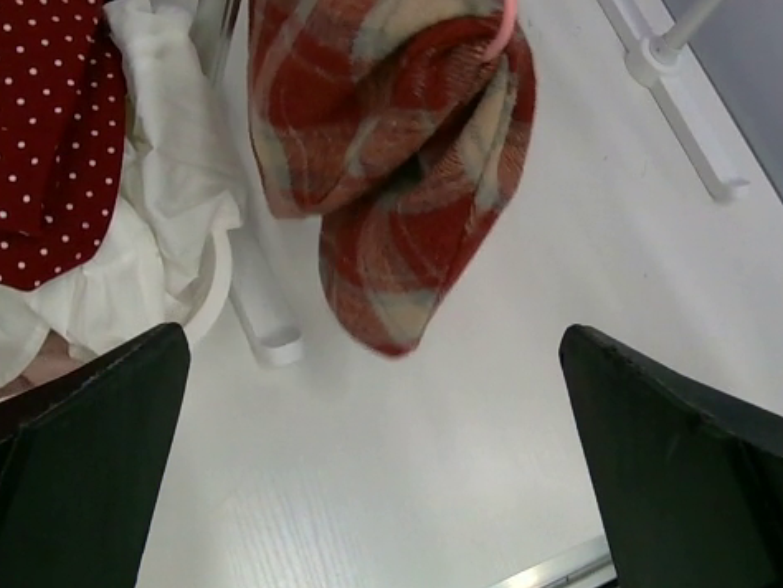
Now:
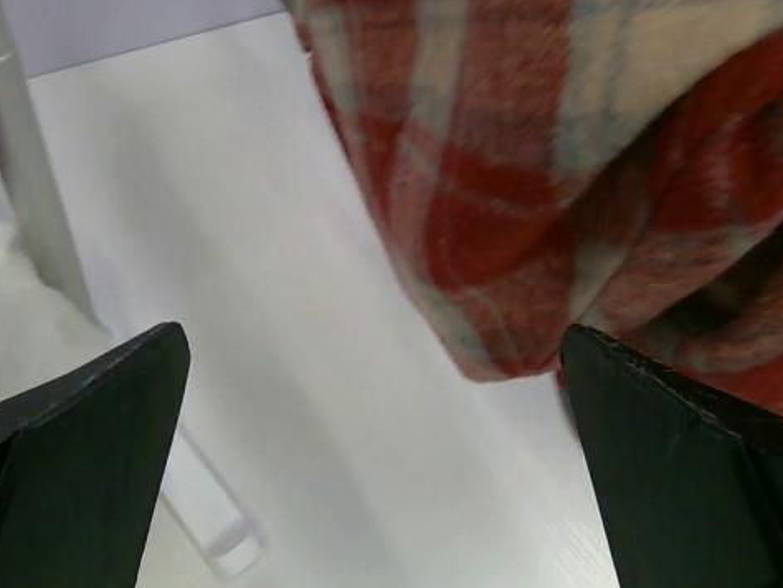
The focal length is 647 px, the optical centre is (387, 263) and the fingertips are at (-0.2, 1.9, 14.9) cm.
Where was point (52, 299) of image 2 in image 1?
[205, 87]
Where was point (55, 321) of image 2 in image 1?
[205, 108]
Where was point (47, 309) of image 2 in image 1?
[201, 95]
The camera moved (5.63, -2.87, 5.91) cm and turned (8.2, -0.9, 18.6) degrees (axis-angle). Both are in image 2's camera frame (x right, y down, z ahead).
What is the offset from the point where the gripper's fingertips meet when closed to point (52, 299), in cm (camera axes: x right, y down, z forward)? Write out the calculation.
Match in image 1: (205, 87)
Lens distortion: small
Without the rotation = (205, 87) rotated by (-8.2, 0.9, -18.6) degrees = (189, 246)
Disparity in x = 189 - 52 = 137 px
Pixels from centre = 189 - 387 = -198 px
Depth = (focal length · move right - pixels from centre · move ahead) / disparity = (647 · 5.63 - (-198) · 5.91) / 137 = (3642.61 - (-1170.18)) / 137 = 4812.79 / 137 = 35.1 cm
Right of the camera ≈ -18.4 cm
Down from the camera ≈ 2.0 cm
From the fingertips = (right, down, depth) - fingertips = (-18.4, 2.0, 35.1) - (-0.2, 1.9, 14.9) = (-18.2, 0.1, 20.2) cm
Would the fingertips close on that exact spot? no
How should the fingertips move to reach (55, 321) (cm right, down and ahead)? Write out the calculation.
Match in image 1: (205, 108)
Lens distortion: small
Without the rotation = (205, 108) rotated by (-8.2, 0.9, -18.6) degrees = (194, 265)
Disparity in x = 194 - 55 = 139 px
Pixels from centre = 194 - 387 = -193 px
Depth = (focal length · move right - pixels from centre · move ahead) / disparity = (647 · 5.63 - (-193) · 5.91) / 139 = (3642.61 - (-1140.63)) / 139 = 4783.24 / 139 = 34.4 cm
Right of the camera = (x - centre x) · depth / focal length = (55 - 387) · 34.4 / 647 = -17.7 cm
Down from the camera = (y - centre y) · depth / focal length = (321 - 263) · 34.4 / 647 = 3.1 cm
From the fingertips = (right, down, depth) - fingertips = (-17.7, 3.1, 34.4) - (-0.2, 1.9, 14.9) = (-17.5, 1.2, 19.5) cm
Would the fingertips close on that exact spot? no
